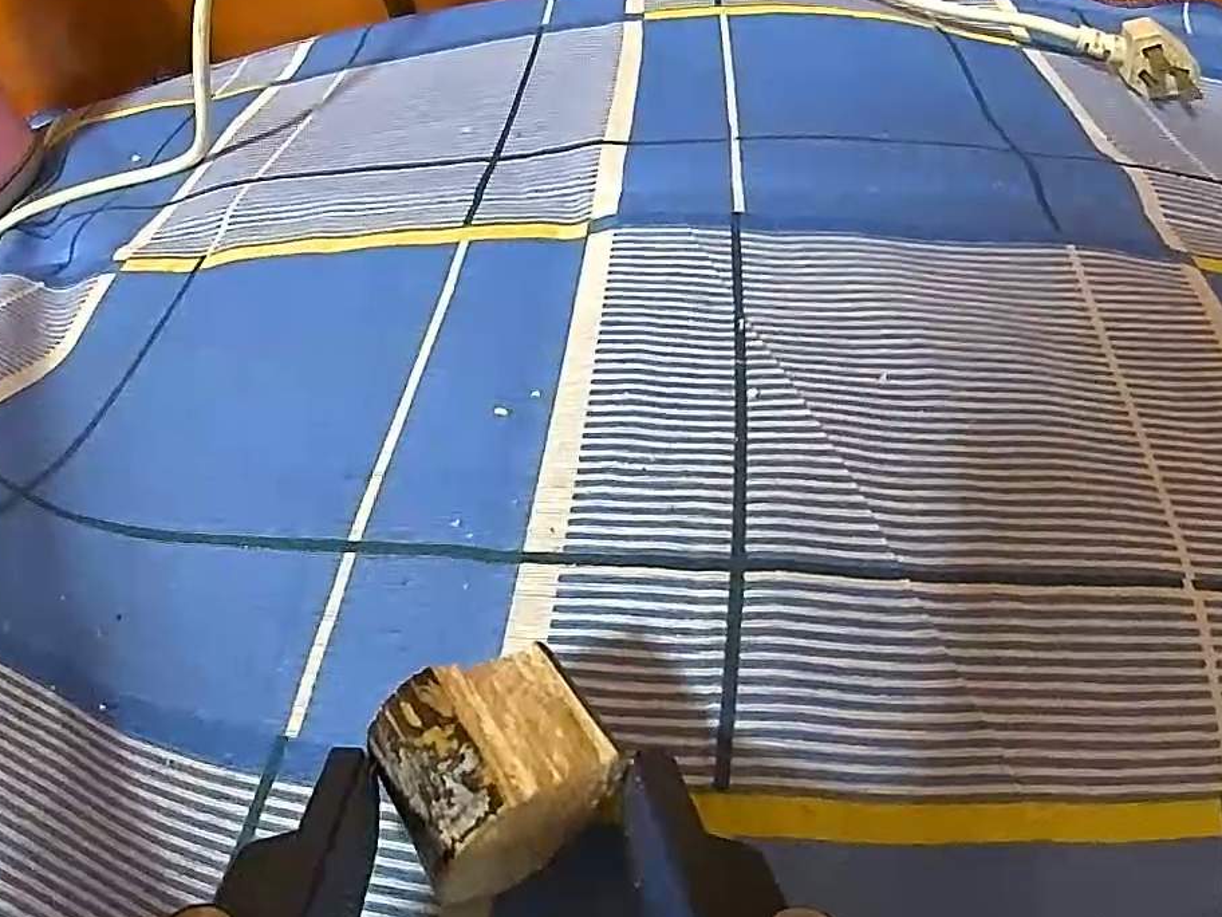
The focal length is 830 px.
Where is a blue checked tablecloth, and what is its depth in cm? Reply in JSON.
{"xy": [919, 421], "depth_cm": 15.2}
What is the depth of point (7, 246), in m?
0.298
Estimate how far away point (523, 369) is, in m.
0.186
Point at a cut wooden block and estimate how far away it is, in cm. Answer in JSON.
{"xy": [497, 776], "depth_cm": 10.2}
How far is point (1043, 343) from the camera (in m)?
0.155
